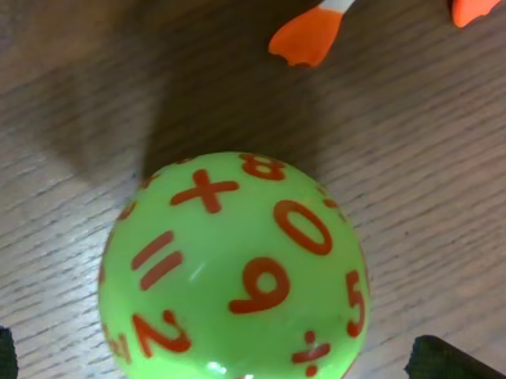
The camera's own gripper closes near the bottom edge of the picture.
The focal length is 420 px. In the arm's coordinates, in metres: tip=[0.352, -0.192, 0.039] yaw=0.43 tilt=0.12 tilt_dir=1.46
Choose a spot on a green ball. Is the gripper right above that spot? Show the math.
Green ball: pixel (233, 290)
Going straight down, the gripper lands at: (207, 364)
Error right in the image ≈ 0.004 m
Error up in the image ≈ 0.026 m
Image right, in the arm's axes = (cos(yaw), sin(yaw)) = (cos(0.43), sin(0.43)) = (0.909, 0.417)
Image up, in the arm's axes = (-sin(yaw), cos(yaw)) = (-0.417, 0.909)
Move = error right × image right + error up × image up = 0.004 × (0.909, 0.417) + 0.026 × (-0.417, 0.909) = (-0.007, 0.025) m
Goal = tip + move = (0.352, -0.192) + (-0.007, 0.025) = (0.345, -0.167) m
Length of the move = √((-0.007)² + 0.025²) = 0.026 m
Lined up (within 0.02 m)? 0.026 ≥ 0.02, so no
